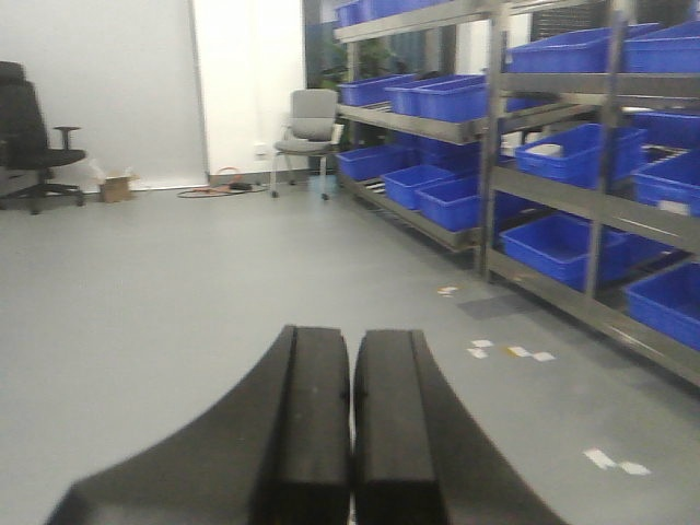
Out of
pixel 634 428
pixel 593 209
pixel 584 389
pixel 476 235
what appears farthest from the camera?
pixel 476 235

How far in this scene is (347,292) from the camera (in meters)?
2.643

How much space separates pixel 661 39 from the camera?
5.360 feet

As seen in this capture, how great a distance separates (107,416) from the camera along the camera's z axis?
174.9 centimetres

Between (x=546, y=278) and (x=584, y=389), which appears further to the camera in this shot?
(x=546, y=278)

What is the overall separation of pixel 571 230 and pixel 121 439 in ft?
6.642

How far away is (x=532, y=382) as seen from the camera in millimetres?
1776

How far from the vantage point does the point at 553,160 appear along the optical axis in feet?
7.008

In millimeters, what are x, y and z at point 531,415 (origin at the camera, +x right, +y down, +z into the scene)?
(576, 527, 1613)

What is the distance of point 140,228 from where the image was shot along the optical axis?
3.883 m

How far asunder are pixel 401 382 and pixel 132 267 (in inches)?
128.08

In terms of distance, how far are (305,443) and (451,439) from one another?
0.021 m

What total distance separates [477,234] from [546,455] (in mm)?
1509

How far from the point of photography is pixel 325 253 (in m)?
3.230

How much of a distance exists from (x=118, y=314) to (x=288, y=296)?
2.565 ft

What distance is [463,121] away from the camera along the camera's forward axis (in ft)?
8.750

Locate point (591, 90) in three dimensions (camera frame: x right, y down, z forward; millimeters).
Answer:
(881, -514, 1884)

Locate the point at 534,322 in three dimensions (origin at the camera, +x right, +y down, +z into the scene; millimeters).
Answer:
(807, 345, 2219)

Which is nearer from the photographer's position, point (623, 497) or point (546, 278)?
point (623, 497)

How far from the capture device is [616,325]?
1.932 m

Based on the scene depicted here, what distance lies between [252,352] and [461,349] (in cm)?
80.2

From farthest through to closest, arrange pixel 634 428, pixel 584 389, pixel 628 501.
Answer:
pixel 584 389, pixel 634 428, pixel 628 501

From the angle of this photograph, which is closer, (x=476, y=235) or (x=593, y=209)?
(x=593, y=209)
